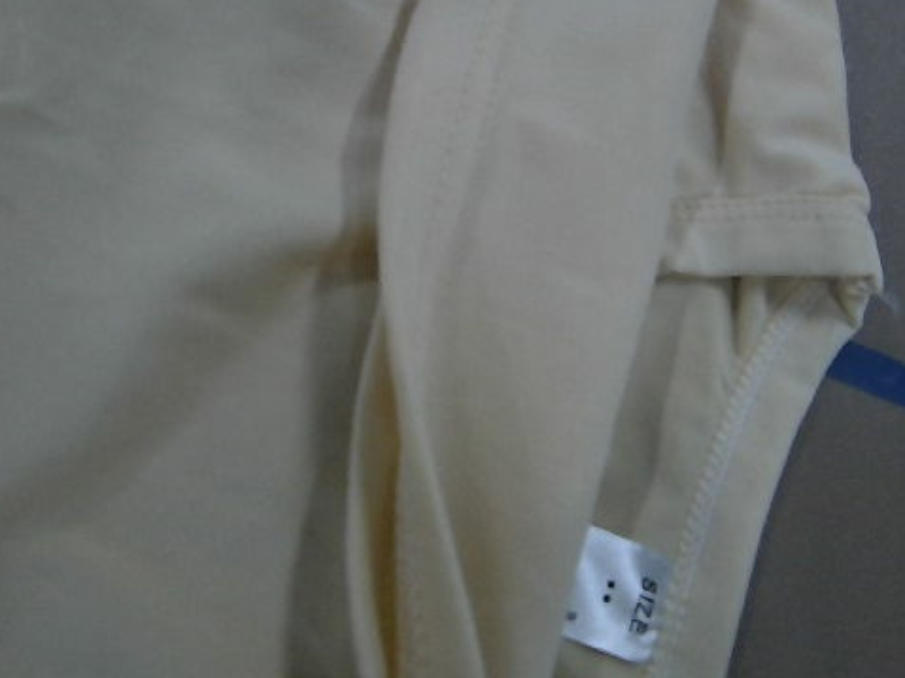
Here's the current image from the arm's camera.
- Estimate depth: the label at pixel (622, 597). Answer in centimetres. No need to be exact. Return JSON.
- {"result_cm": 17}
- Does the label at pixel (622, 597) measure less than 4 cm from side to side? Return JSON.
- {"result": true}
